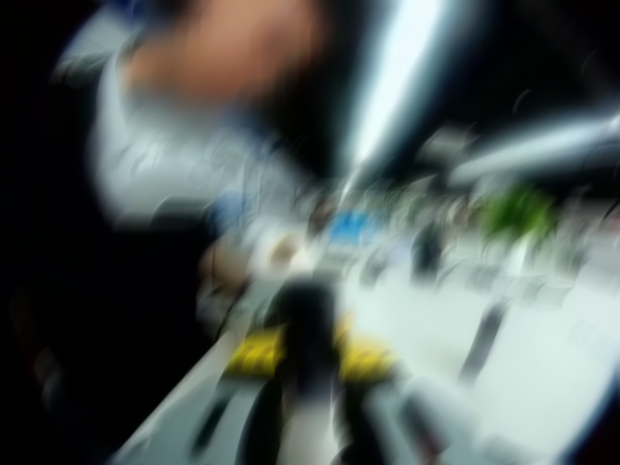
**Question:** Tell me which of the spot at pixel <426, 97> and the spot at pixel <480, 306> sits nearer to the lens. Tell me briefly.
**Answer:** The spot at pixel <480, 306>.

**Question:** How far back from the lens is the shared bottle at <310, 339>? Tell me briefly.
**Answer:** 9.3 cm from the camera.

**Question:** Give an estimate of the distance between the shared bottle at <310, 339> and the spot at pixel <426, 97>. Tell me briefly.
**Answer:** Best guess: 324.5 cm.

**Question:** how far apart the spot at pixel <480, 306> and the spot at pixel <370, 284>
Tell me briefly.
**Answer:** Looks like 26.4 cm.

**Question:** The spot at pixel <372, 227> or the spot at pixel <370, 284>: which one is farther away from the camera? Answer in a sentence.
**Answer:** The spot at pixel <372, 227> is further.

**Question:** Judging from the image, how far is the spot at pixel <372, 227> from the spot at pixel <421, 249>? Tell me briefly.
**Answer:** About 94.0 cm, straight-line.

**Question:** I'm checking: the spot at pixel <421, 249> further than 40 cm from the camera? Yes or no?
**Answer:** Yes

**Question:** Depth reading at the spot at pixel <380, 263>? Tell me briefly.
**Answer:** About 56.5 cm.

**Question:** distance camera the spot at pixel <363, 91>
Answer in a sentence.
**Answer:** It's roughly 225.2 cm from the lens.

